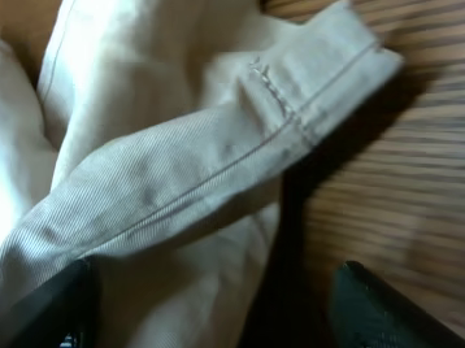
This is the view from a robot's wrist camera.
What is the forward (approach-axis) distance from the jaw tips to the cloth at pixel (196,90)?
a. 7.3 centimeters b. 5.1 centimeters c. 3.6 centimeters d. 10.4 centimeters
a
